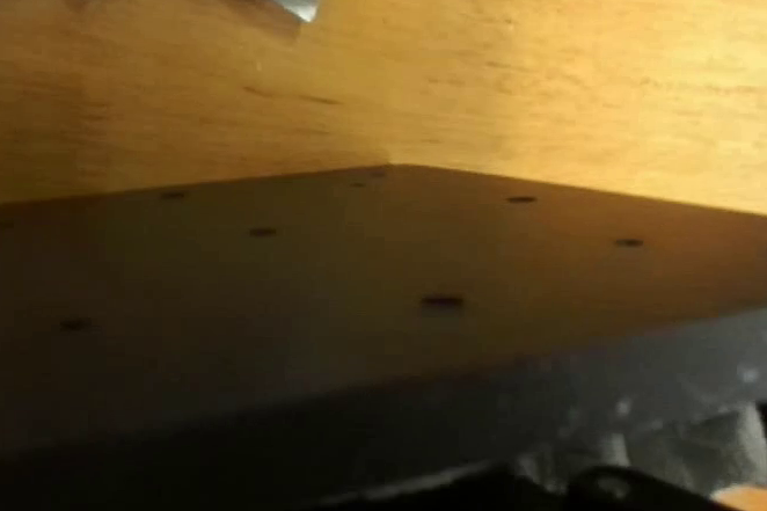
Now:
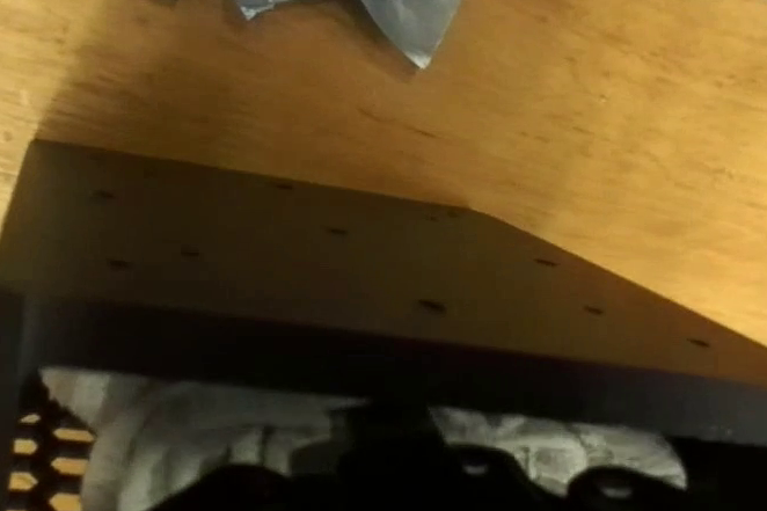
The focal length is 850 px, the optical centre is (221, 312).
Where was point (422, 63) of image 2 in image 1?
[307, 15]
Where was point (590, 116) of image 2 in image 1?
[500, 46]
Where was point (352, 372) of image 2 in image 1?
moved
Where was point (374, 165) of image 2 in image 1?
[275, 149]
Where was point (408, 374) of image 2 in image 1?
moved
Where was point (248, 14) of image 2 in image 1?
out of view
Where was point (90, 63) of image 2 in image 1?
out of view
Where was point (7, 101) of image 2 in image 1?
out of view
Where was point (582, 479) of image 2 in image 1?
on the gripper
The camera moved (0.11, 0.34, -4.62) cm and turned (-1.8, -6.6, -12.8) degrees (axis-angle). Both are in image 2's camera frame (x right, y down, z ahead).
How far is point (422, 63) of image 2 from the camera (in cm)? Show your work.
In image 1: (307, 15)
Lens distortion: small
Without the rotation = (307, 15) rotated by (1.8, 6.6, 12.8) degrees = (478, 16)
Disparity in x = 478 - 422 = 56 px
Pixels from centre = 478 - 221 = 257 px
Depth = (focal length * move right - pixels from centre * move ahead) / disparity = (850 * 0.11 - 257 * (-4.62)) / 56 = (93.5 - (-1187.34)) / 56 = 1280.84 / 56 = 22.9 cm
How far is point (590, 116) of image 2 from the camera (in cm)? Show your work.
In image 1: (500, 46)
Lens distortion: small
Without the rotation = (500, 46) rotated by (1.8, 6.6, 12.8) degrees = (675, 86)
Disparity in x = 675 - 590 = 85 px
Pixels from centre = 675 - 221 = 454 px
Depth = (focal length * move right - pixels from centre * move ahead) / disparity = (850 * 0.11 - 454 * (-4.62)) / 85 = (93.5 - (-2097.48)) / 85 = 2190.98 / 85 = 25.8 cm
